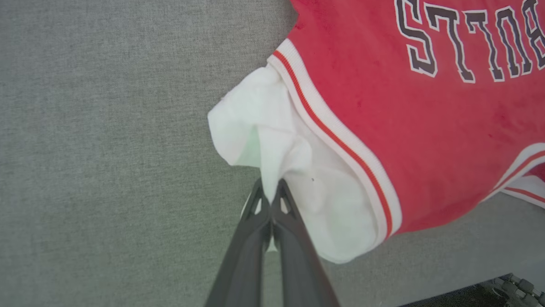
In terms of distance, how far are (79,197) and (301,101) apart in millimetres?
142

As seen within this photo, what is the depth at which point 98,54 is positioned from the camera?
13.5 centimetres

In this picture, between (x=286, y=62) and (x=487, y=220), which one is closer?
(x=286, y=62)

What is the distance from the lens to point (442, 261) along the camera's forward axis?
15.9cm

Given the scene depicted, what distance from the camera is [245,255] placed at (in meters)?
0.06

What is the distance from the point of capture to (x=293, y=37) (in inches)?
4.95

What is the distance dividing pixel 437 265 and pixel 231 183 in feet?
0.52

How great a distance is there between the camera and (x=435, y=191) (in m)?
0.13

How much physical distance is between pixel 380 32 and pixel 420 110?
5.7 cm

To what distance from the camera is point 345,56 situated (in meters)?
0.14

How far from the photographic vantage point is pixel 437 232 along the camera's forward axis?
15.7 cm

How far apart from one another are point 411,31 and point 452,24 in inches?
1.41

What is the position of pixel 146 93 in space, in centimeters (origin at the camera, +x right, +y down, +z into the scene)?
(-7.7, -3.6, 13.6)

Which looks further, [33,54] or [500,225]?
[500,225]

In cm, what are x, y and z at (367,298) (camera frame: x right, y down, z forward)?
(6.6, 10.0, 15.5)

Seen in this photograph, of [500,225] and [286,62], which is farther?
[500,225]

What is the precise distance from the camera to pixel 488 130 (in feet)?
0.47

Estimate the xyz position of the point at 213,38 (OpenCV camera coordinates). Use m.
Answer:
(-0.038, -0.074, 0.142)

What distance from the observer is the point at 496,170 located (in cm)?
13.7

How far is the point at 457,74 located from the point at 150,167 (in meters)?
0.21

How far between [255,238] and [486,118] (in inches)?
6.91
